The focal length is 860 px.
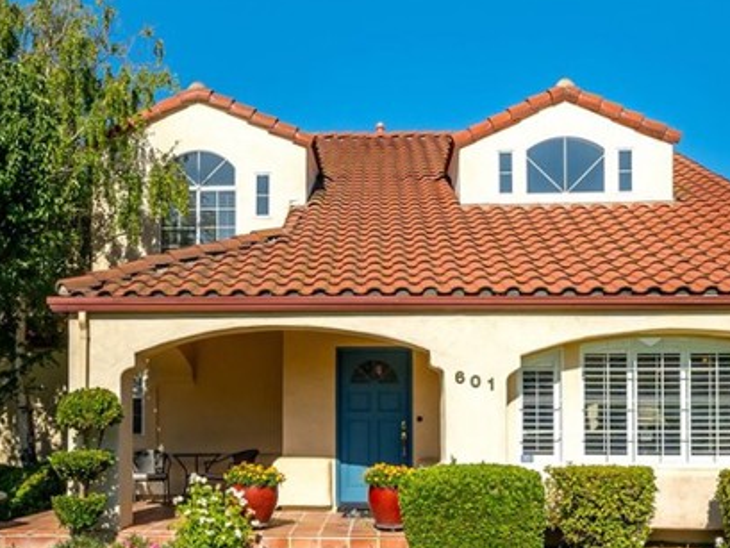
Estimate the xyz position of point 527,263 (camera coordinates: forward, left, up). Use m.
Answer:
(12.71, -2.32, 0.10)

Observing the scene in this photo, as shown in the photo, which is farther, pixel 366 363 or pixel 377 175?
pixel 377 175

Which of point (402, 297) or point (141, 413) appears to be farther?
point (141, 413)

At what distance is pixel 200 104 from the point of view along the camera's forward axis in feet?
50.3

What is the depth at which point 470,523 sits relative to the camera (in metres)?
8.78

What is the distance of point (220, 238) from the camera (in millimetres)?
15392

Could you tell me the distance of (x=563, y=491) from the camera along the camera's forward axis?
34.6 ft

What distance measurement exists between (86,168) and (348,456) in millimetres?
6200

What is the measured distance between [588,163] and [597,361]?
457 cm

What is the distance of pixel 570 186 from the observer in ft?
50.9

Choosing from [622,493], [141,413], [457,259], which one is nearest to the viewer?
[622,493]

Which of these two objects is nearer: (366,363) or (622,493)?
(622,493)

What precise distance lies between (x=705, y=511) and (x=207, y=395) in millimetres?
8430

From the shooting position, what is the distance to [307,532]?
11.6 m

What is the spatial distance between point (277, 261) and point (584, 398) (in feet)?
15.9

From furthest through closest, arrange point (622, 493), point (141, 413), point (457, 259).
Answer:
point (141, 413) → point (457, 259) → point (622, 493)

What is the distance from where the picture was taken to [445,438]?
37.8 ft

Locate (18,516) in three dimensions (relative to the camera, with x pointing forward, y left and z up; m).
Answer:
(13.34, 5.67, -3.97)

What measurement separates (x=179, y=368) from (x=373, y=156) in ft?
22.0

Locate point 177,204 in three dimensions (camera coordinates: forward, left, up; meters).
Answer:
(14.33, 3.14, 1.12)

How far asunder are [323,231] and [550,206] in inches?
157

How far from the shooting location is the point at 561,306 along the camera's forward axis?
1155 cm

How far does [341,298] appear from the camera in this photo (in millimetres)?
11457
